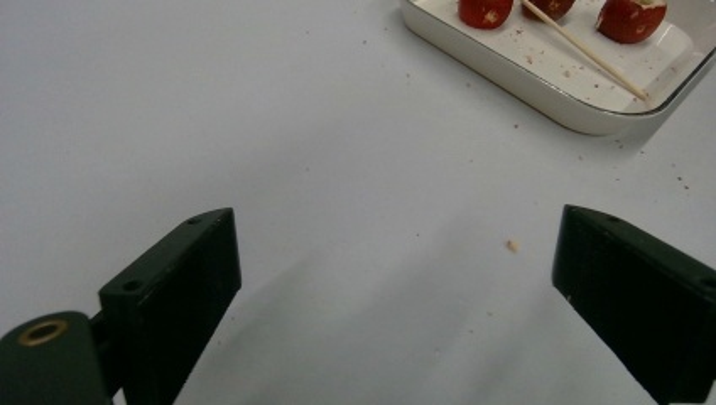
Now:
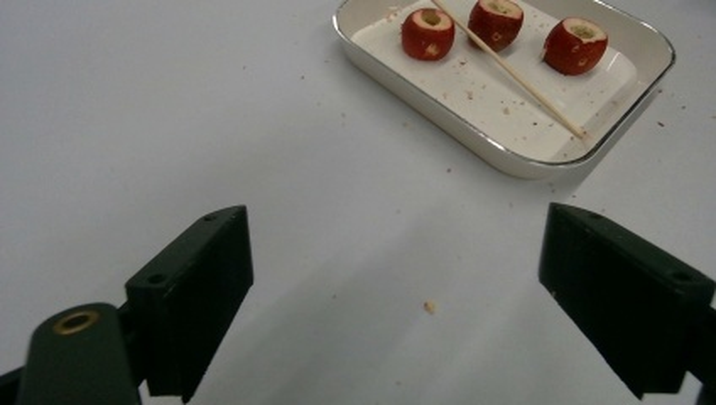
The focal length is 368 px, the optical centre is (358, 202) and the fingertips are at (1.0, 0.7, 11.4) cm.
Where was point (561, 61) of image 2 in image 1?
[618, 29]
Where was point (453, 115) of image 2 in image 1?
[521, 69]
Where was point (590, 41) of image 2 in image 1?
[649, 7]
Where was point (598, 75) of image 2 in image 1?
[653, 44]
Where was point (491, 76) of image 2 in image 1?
[549, 43]
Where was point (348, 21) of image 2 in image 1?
out of view
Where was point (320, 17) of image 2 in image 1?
out of view
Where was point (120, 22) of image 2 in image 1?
out of view
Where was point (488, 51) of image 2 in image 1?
[546, 19]
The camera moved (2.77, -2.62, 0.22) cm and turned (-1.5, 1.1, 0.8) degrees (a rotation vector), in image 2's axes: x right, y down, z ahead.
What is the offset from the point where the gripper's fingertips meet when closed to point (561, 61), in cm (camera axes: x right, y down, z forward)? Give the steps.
In image 1: (618, 29)
Lens distortion: small
Without the rotation = (618, 29) rotated by (1.5, -1.1, -0.8) degrees = (608, 16)
Disparity in x = 608 - 561 = 47 px
Pixels from centre = 608 - 358 = 250 px
Depth = (focal length × move right - pixels from centre × move ahead) / disparity = (368 × 2.77 - 250 × 0.22) / 47 = (1019.36 - 55) / 47 = 964.36 / 47 = 20.5 cm
Right of the camera ≈ 11.4 cm
Down from the camera ≈ -8.0 cm
From the fingertips = (right, down, depth) - fingertips = (11.4, -8.0, 20.5) - (1.0, 0.7, 11.4) = (10.4, -8.7, 9.1) cm
Between the fingers? no
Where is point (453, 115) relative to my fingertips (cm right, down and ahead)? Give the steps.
In image 1: (521, 69)
Lens distortion: small
Without the rotation = (521, 69) rotated by (1.5, -1.1, -0.8) degrees = (512, 57)
Disparity in x = 512 - 453 = 59 px
Pixels from centre = 512 - 358 = 154 px
Depth = (focal length × move right - pixels from centre × move ahead) / disparity = (368 × 2.77 - 154 × 0.22) / 59 = (1019.36 - 33.88) / 59 = 985.48 / 59 = 16.7 cm
Right of the camera = (x - centre x) × depth / focal length = (453 - 358) × 16.7 / 368 = 4.3 cm
Down from the camera = (y - centre y) × depth / focal length = (115 - 202) × 16.7 / 368 = -3.9 cm
From the fingertips = (right, down, depth) - fingertips = (4.3, -3.9, 16.7) - (1.0, 0.7, 11.4) = (3.3, -4.6, 5.3) cm
Between the fingers? no
